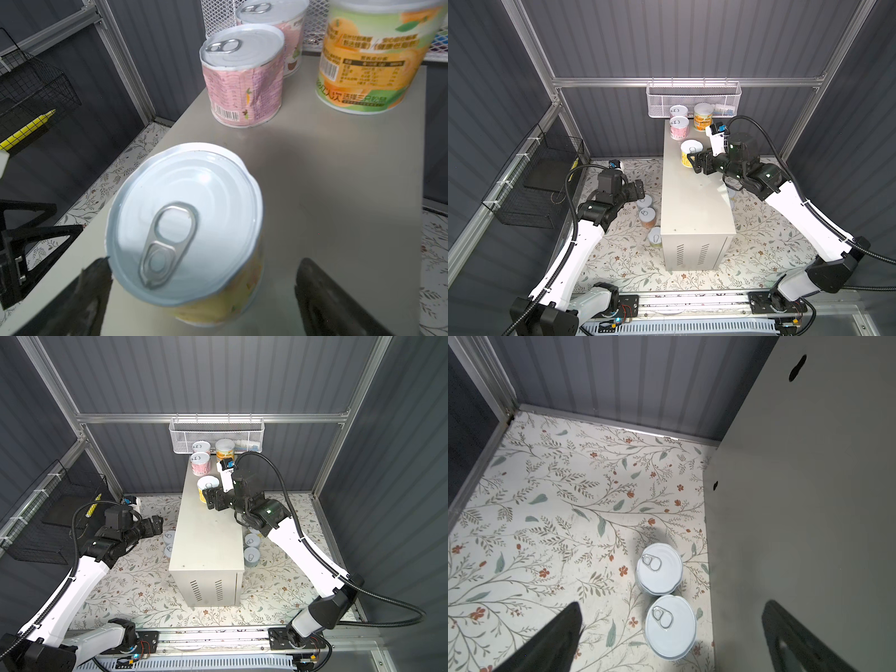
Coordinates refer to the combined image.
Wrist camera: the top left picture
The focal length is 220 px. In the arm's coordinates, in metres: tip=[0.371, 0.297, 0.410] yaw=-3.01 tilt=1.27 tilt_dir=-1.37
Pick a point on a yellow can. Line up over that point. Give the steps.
Yellow can: at (187, 213)
Where the gripper would land: (201, 270)
Offset right in the picture ≈ -0.003 m
Offset up in the picture ≈ 0.020 m
Picture right, in the arm's axes = (cos(yaw), sin(yaw)) = (cos(-3.01), sin(-3.01)) = (-0.991, -0.131)
Picture up, in the arm's axes = (-sin(yaw), cos(yaw)) = (0.131, -0.991)
Move = offset right × picture right + offset up × picture up = -0.003 × (-0.991, -0.131) + 0.020 × (0.131, -0.991) = (0.006, -0.019) m
New position = tip + move = (0.371, 0.297) + (0.006, -0.019) = (0.377, 0.278) m
Length of the move = √(0.006² + (-0.019)²) = 0.01992 m
Lined up before the move (within 0.02 m)? 0.01992 < 0.02, so yes
